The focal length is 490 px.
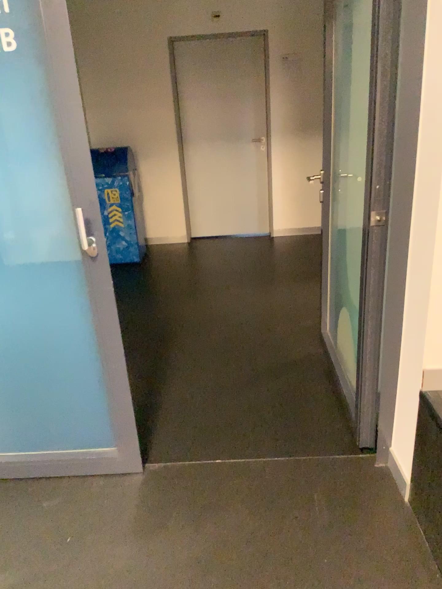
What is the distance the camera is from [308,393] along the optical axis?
2.56m

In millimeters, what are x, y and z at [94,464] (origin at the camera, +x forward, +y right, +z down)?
(2018, -516, 726)

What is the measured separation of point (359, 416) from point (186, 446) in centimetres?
76

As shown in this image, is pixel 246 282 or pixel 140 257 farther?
pixel 140 257

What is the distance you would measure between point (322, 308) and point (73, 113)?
6.17 ft

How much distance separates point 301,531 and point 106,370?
0.91 metres

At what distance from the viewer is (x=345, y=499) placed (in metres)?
1.84

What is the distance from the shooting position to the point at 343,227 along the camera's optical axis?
8.57 feet

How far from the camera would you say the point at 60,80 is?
1479 mm

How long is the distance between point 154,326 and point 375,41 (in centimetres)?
239

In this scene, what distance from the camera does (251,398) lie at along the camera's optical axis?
256cm

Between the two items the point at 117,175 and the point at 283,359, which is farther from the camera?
the point at 117,175

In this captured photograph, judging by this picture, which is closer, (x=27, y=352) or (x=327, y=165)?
(x=27, y=352)

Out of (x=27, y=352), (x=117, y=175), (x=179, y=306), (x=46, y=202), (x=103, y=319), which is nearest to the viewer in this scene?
(x=46, y=202)

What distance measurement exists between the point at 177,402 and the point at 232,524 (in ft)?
2.88

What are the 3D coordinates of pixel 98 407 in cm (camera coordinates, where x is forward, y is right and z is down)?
(200, -49, 49)

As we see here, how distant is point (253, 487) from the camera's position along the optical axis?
1927 mm

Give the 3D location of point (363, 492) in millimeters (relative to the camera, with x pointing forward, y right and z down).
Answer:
(1861, 544, 774)

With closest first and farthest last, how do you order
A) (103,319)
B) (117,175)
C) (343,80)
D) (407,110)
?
(407,110), (103,319), (343,80), (117,175)

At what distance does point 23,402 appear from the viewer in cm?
200

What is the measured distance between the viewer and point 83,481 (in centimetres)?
202

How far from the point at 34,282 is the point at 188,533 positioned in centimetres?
105

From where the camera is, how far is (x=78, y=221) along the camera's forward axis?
1.65m
